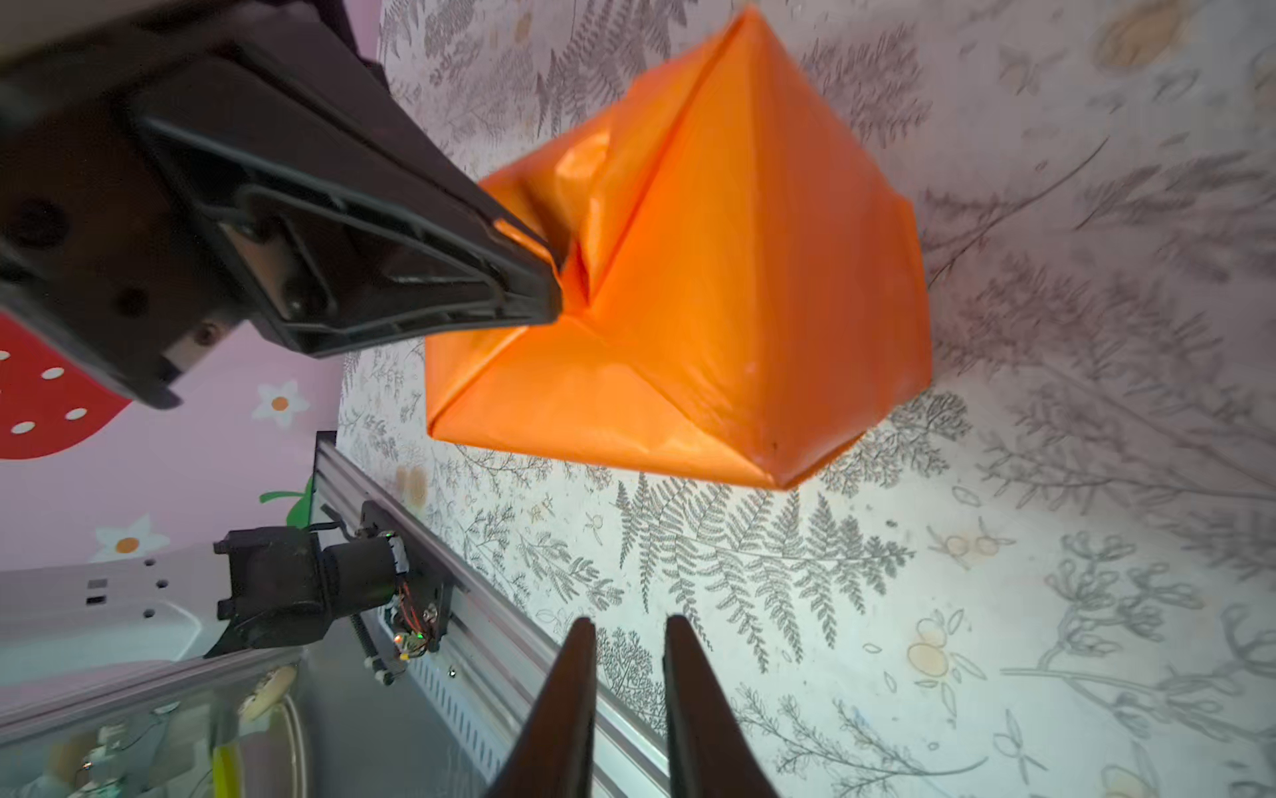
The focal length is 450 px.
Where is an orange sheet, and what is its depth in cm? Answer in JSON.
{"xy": [738, 342], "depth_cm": 8.1}
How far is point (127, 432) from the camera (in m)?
0.518
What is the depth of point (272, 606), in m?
0.342
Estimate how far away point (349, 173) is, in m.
0.090
